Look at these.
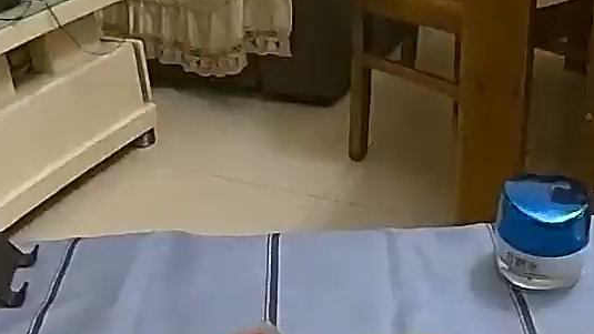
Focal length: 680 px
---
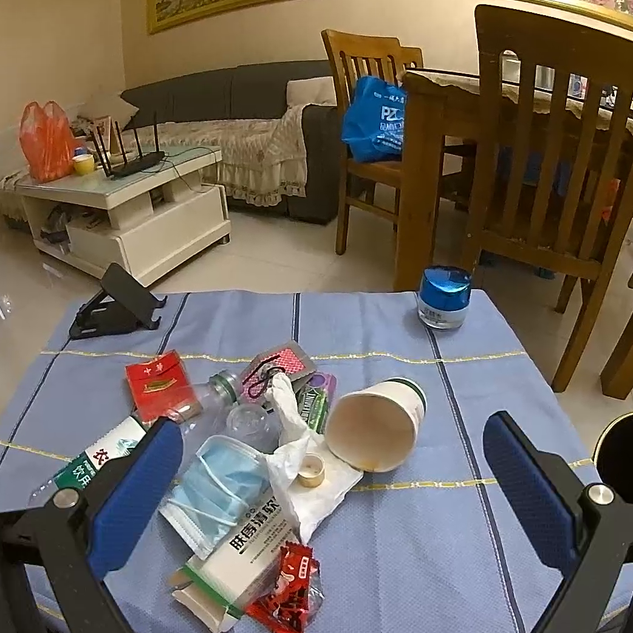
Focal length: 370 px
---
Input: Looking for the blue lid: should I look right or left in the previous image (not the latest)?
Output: right
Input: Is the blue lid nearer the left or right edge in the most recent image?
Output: right
